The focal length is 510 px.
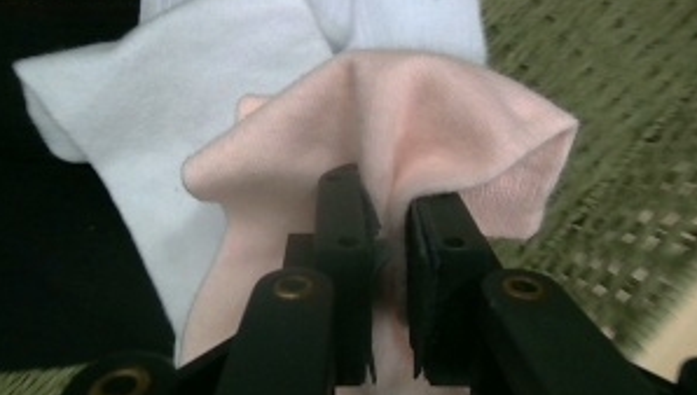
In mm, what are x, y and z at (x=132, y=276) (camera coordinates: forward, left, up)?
(159, 68, -25)

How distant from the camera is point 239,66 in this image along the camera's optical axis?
0.148 metres

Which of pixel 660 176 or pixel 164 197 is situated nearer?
pixel 164 197

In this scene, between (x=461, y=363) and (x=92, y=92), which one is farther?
(x=92, y=92)

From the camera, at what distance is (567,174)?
21.4 centimetres

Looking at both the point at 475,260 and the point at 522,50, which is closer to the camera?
the point at 475,260

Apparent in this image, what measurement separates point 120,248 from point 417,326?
108 mm

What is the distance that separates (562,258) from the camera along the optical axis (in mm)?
202

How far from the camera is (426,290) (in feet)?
0.263

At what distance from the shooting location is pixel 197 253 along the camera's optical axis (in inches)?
5.71

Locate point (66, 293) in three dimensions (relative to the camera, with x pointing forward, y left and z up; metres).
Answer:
(0.155, 0.087, -0.030)

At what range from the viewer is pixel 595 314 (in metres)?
0.165

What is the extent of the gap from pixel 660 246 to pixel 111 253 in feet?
0.572

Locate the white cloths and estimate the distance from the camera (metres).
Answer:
(188, 80), 0.144 metres

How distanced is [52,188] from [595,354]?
147 millimetres

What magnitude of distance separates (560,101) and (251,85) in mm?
132

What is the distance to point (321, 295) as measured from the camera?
2.73 inches

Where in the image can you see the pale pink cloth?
(443,115)

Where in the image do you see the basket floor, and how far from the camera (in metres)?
(632, 94), 0.223 metres

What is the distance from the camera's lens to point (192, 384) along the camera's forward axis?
0.207 ft
